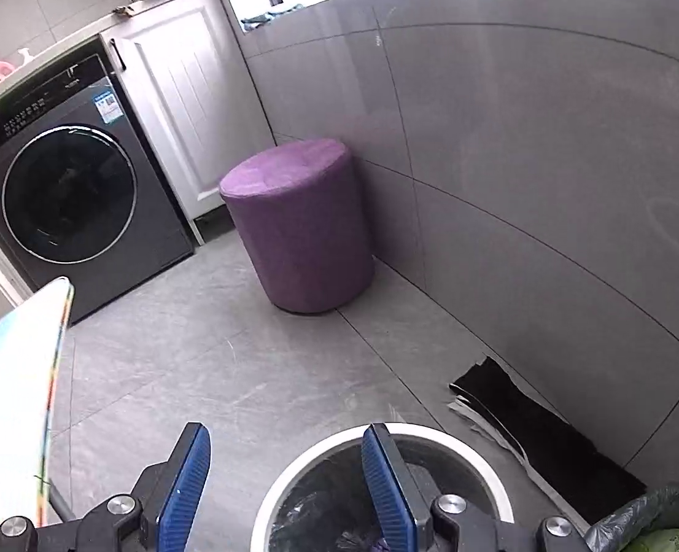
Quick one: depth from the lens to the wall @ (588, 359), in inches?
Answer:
18.9 inches.
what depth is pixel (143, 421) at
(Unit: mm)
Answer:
754 millimeters.
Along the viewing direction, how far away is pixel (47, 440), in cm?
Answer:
19.6 centimeters.
